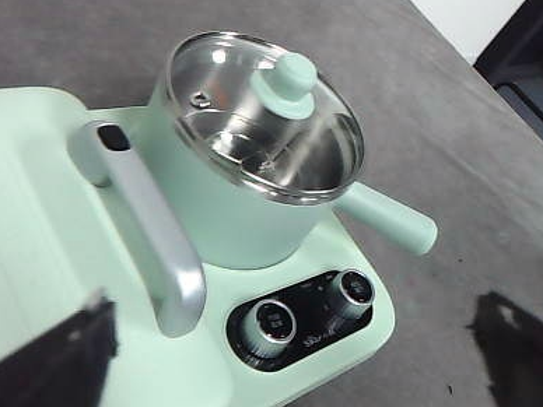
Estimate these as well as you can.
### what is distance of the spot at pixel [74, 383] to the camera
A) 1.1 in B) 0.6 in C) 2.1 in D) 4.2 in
D

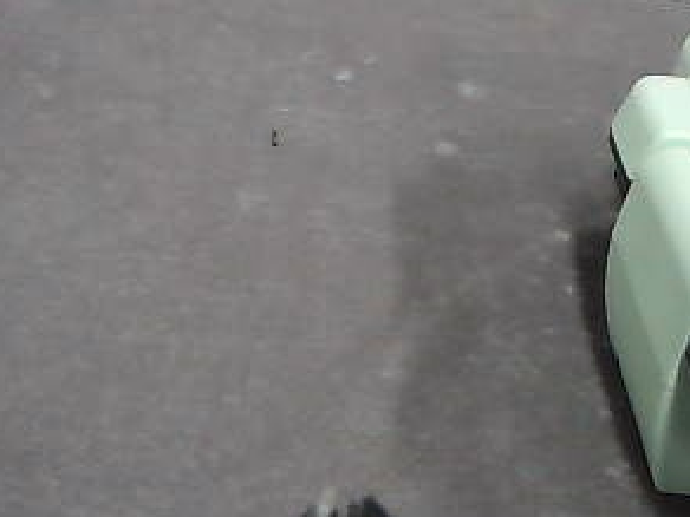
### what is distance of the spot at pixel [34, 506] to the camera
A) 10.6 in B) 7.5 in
A

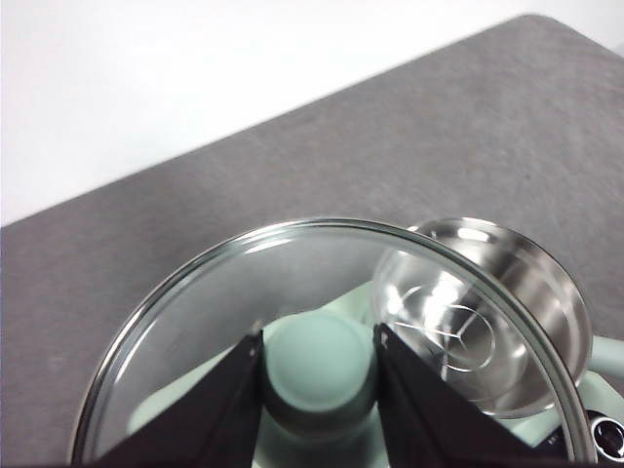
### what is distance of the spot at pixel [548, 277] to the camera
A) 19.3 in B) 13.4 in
B

